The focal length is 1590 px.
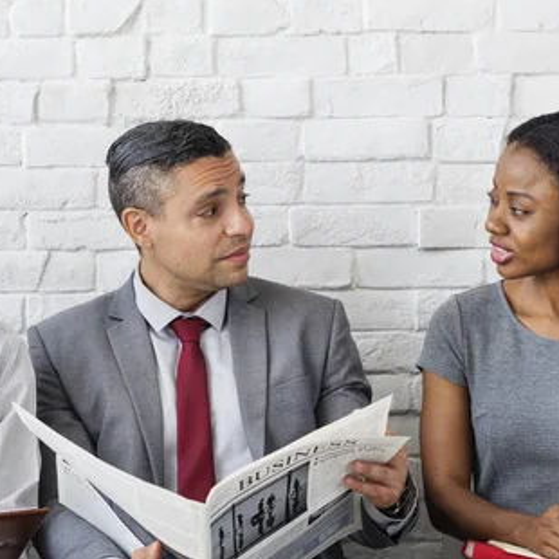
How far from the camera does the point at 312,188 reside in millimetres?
3126

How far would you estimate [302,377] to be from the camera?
2828 millimetres

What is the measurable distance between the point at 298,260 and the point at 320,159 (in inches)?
8.0

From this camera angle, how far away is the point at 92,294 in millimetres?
3115

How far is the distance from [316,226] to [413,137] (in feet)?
0.84

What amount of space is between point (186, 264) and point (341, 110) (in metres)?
0.53

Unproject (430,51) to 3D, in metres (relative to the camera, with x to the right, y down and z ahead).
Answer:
(0.29, -0.45, 3.13)

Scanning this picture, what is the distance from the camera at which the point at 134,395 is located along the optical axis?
9.10ft

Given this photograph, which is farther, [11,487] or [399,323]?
[399,323]

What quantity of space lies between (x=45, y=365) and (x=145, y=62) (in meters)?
0.66

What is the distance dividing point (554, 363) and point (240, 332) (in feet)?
1.82

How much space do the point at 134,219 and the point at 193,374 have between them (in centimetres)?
30

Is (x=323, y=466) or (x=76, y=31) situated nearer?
(x=323, y=466)

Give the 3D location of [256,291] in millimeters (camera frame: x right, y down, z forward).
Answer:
(-41, 21, 2894)

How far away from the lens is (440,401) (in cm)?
287

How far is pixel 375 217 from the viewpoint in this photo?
10.3 ft

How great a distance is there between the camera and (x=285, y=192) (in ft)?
10.2

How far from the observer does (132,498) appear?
2276mm

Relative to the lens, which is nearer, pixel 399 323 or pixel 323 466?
pixel 323 466

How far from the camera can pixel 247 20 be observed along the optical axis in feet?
10.2

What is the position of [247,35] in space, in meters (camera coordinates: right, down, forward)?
(-0.06, -0.48, 3.10)
